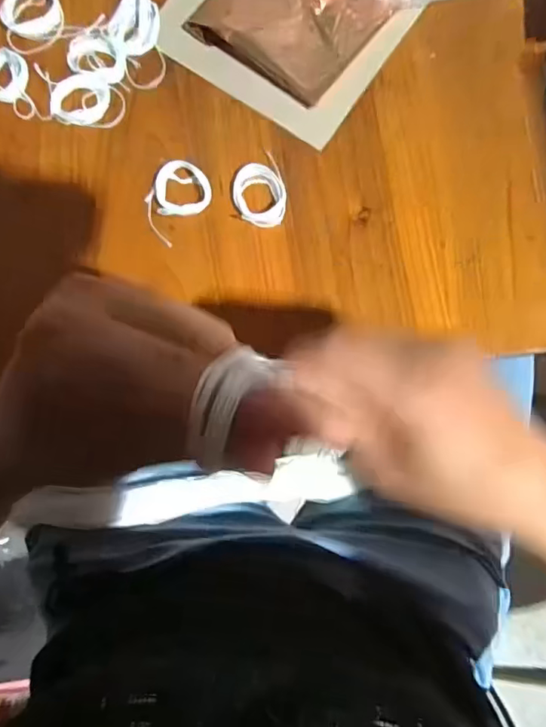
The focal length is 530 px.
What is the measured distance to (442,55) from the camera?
0.39 meters

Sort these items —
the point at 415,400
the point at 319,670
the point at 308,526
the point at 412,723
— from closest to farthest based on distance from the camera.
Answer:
the point at 415,400 < the point at 412,723 < the point at 319,670 < the point at 308,526

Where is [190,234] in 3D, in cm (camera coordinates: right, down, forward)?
(-5.9, -9.1, 37.5)

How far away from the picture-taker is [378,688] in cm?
29.5

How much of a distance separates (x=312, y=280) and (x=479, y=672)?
37.1cm

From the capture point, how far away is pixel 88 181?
0.38 m

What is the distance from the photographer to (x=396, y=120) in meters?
0.39

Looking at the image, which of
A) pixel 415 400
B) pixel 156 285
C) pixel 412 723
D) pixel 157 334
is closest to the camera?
pixel 157 334

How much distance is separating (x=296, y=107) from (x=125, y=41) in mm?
136

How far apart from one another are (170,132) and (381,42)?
16.7 cm

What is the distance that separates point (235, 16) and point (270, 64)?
0.147 ft

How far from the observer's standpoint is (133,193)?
376mm

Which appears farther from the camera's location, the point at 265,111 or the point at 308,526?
the point at 308,526

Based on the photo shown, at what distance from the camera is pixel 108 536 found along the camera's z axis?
0.43 m

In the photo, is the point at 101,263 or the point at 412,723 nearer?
the point at 412,723

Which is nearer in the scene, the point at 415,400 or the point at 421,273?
the point at 415,400

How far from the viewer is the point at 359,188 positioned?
1.239 feet

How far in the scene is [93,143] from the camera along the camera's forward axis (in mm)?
385

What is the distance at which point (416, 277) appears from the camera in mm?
372

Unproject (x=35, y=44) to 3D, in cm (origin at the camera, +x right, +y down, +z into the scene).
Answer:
(-17.8, -23.8, 39.0)

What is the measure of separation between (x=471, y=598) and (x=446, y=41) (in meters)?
0.44

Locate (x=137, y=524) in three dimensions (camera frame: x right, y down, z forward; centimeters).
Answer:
(-11.2, 13.3, 43.3)

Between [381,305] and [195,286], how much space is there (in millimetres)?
128
